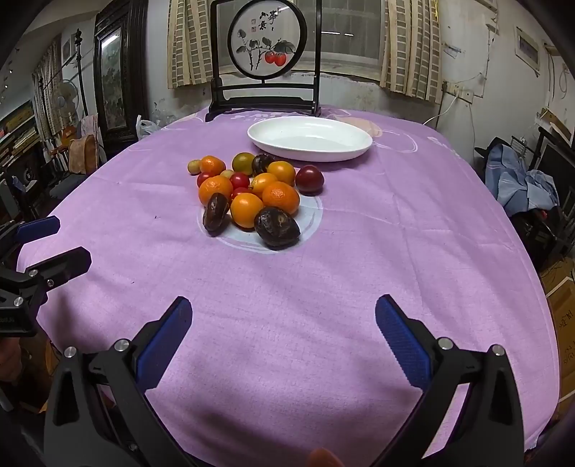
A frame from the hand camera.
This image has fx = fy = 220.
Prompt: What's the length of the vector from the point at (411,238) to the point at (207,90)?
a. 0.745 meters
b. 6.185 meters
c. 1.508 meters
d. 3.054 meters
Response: c.

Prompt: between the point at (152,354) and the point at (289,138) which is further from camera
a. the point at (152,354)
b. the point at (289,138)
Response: b.

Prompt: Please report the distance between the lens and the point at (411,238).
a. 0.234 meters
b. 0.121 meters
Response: a.

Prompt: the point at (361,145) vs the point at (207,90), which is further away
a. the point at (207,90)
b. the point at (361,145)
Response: a.

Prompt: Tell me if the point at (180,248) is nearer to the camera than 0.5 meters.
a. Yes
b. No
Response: a.

